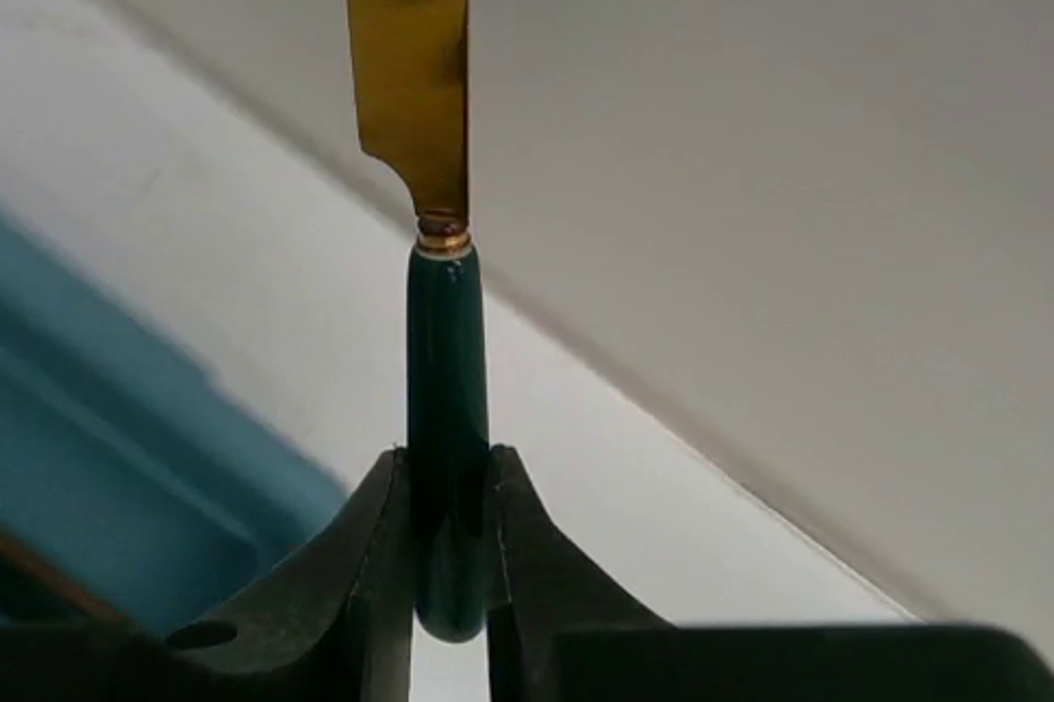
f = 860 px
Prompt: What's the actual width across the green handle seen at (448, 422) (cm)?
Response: 1.2 cm

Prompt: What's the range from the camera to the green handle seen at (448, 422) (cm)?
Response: 13.0 cm

